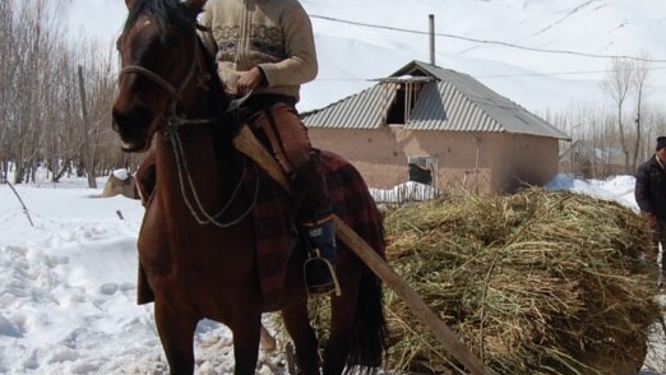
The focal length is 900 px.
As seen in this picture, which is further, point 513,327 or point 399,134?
point 399,134

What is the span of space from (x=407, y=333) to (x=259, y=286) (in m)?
1.66

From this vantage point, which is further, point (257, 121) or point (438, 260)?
point (438, 260)

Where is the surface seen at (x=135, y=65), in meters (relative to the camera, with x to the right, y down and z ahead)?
(-0.78, -0.49, 3.75)

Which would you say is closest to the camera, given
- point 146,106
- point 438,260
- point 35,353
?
point 146,106

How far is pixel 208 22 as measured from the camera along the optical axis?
5019 mm

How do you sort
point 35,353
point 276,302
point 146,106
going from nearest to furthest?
point 146,106, point 276,302, point 35,353

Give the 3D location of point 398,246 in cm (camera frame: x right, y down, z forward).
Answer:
(46, 41, 619)

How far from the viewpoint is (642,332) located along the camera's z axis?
18.8ft

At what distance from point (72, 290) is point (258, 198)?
16.4ft

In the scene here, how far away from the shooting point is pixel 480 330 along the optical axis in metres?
5.32

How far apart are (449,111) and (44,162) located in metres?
26.8

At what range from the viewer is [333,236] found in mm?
4804

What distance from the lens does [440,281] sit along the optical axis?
18.8 ft

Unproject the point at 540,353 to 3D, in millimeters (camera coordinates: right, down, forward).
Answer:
(1229, 987, 5218)

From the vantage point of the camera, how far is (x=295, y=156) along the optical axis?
184 inches

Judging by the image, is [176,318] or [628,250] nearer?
[176,318]

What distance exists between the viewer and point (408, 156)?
36728 mm

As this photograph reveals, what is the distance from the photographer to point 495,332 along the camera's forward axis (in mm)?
5286

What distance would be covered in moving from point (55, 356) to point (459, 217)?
11.0ft

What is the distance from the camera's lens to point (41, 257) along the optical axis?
9.44m

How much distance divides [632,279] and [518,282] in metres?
0.82

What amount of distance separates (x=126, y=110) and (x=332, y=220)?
148cm
